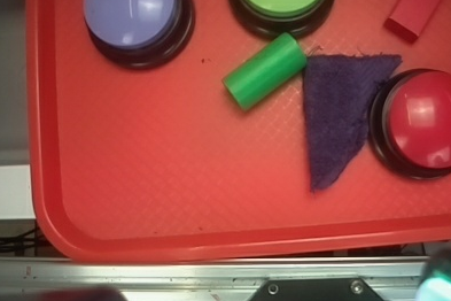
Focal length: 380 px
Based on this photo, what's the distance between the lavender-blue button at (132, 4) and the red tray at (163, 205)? 15.2 cm
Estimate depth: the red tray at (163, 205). 29.7 cm
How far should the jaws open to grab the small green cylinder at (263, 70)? 2.9 cm
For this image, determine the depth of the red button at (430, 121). 27.1 cm
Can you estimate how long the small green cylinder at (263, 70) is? 6.2 cm
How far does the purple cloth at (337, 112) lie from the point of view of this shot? 28.5 cm
